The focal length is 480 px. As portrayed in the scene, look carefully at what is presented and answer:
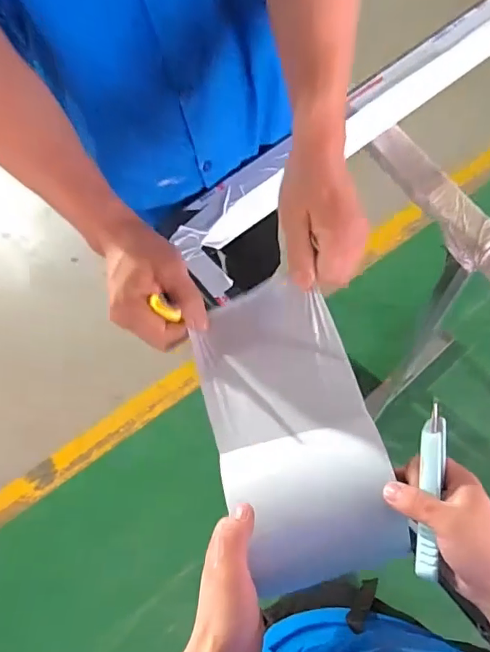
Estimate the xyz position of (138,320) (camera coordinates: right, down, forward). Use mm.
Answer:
(-97, 1, 472)

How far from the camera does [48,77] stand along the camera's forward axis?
62.6 cm

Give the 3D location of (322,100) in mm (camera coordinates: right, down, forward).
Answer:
(75, -197, 476)

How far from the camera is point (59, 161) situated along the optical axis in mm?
555

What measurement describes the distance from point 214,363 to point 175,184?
1.253 feet

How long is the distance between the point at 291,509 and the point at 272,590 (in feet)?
0.240

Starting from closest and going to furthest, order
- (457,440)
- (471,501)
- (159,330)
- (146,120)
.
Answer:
(471,501) < (159,330) < (146,120) < (457,440)

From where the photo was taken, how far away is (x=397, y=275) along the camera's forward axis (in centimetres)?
161.5

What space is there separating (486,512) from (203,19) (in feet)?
1.909

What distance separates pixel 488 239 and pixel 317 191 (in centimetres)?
45.9

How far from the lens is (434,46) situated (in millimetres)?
854

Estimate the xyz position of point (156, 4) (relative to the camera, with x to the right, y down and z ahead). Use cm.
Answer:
(-8.3, -31.7, 58.2)

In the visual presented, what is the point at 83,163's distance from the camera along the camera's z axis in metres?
0.554

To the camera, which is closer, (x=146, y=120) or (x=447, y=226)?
(x=146, y=120)

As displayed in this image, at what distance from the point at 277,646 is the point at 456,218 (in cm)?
70.3

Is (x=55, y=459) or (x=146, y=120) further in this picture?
(x=55, y=459)

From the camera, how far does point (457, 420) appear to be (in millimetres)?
1609

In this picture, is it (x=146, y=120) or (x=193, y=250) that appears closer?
(x=146, y=120)

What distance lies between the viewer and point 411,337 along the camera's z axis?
1594mm

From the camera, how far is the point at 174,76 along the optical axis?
0.637 meters

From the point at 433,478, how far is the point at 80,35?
56.8cm

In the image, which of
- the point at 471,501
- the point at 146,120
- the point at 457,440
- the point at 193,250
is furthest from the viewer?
the point at 457,440

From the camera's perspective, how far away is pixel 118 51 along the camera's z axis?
0.610 m
